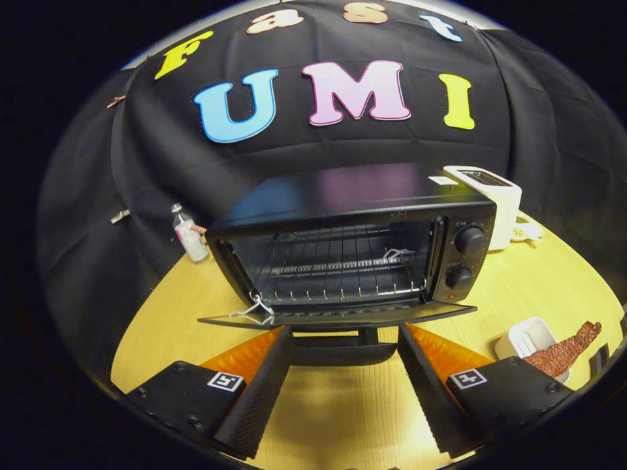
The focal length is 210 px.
### Determine whether the point at 481,118 or the point at 375,395 is closer to the camera.
A: the point at 375,395
B: the point at 481,118
A

### Distance from camera to the point at 372,198: does it exceed 40 centimetres?
A: No
B: Yes
A

### Would you say the point at 433,358 is behind the point at 211,160, depth-wise, from the camera's view?
A: Yes
B: No
B

### Straight-line distance, the point at 211,160 to the point at 433,358?
A: 38.8 centimetres
B: 81.3 centimetres
C: 18.5 centimetres
D: 8.9 centimetres
B

### Give the depth of the point at 343,200 relative to the camera.
A: 44.1 centimetres
B: 93.3 centimetres
C: 20.8 centimetres
D: 9.8 centimetres
C

### Estimate how far from the lens the point at 503,316 is.
A: 41.2 centimetres
B: 20.0 centimetres
B

